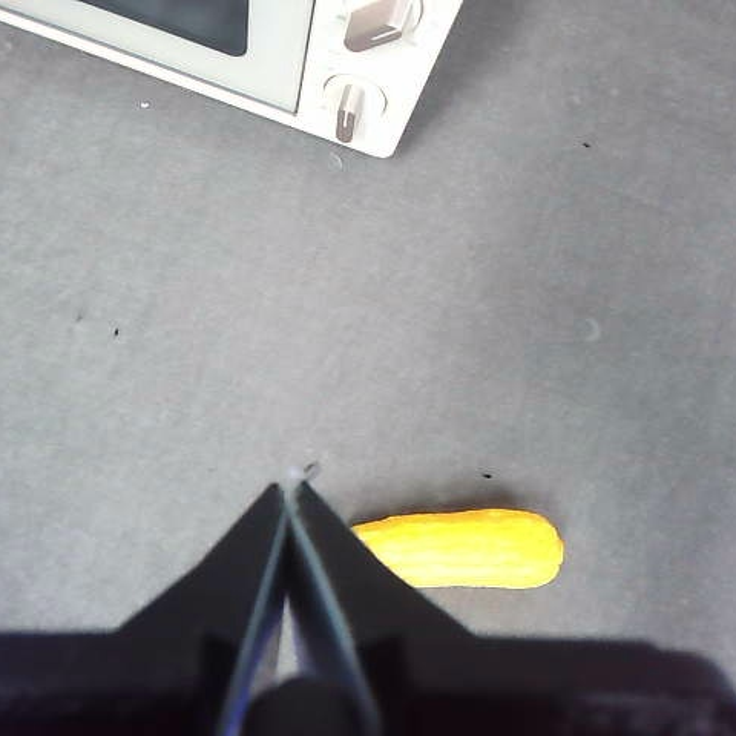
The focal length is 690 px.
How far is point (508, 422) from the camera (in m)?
0.442
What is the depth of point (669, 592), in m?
0.430
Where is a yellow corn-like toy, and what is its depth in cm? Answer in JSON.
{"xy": [488, 548], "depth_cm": 38.6}
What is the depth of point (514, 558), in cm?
38.6
